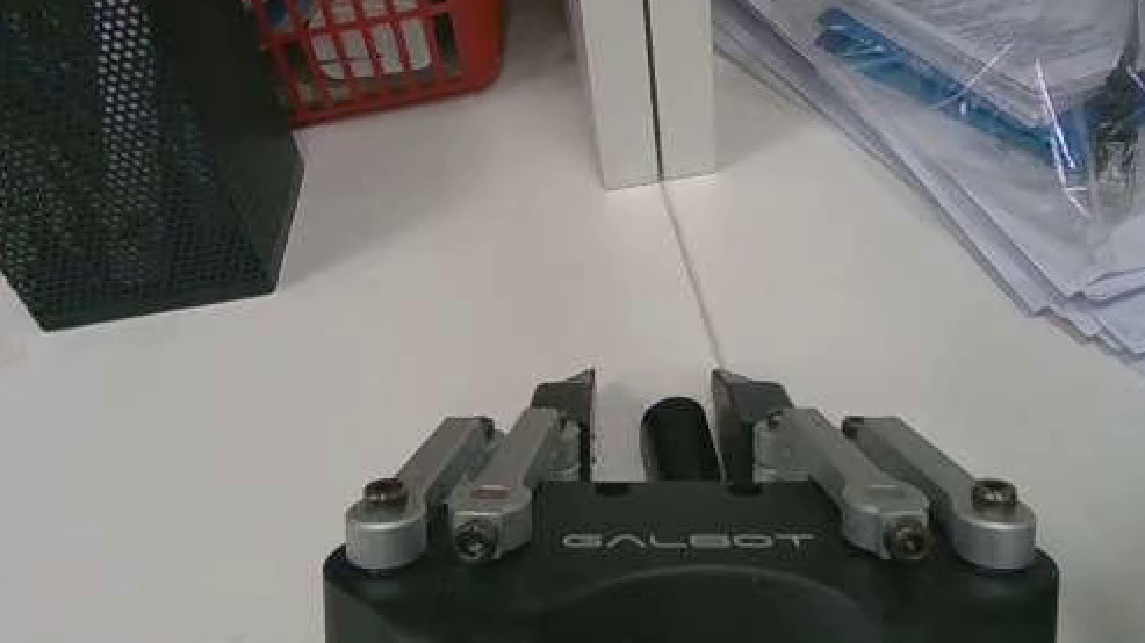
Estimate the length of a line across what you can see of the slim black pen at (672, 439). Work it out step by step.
Actual size ≈ 1.6 cm
Opposite edges: (642, 439), (711, 439)
Size in the image = 711 − 642 = 69 px
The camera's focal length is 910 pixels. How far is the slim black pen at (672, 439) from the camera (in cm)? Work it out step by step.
Distance from the camera = focal length × actual size / size in the image = 910 × 1.6 / 69 = 21.1 cm
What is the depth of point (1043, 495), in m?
0.197
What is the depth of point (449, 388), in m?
0.240
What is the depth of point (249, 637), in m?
0.191
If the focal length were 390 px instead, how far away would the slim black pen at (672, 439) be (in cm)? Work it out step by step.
Distance from the camera = focal length × actual size / size in the image = 390 × 1.6 / 69 = 9.0 cm
